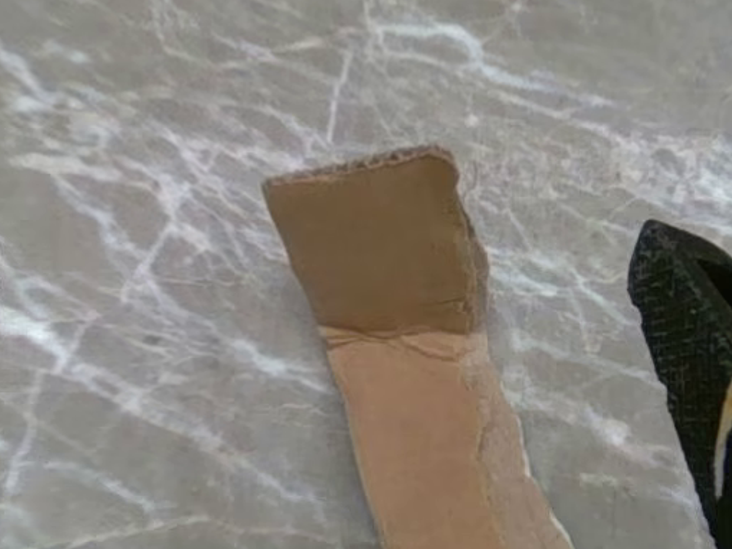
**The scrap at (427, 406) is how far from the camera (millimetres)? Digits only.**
238

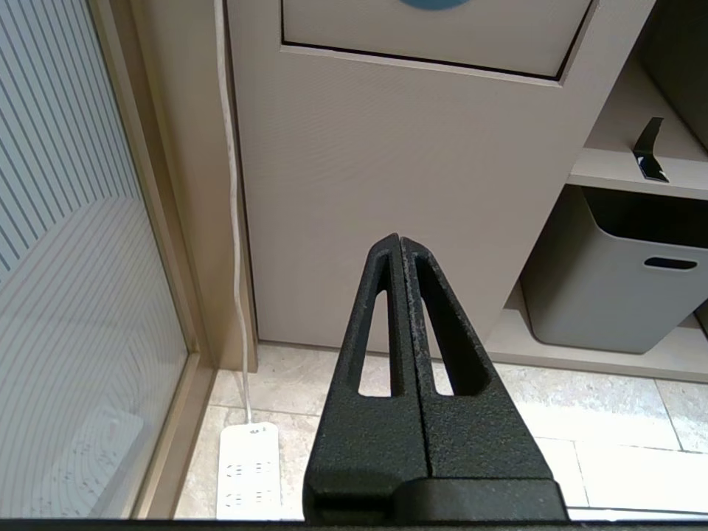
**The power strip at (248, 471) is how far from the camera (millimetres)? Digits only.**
755

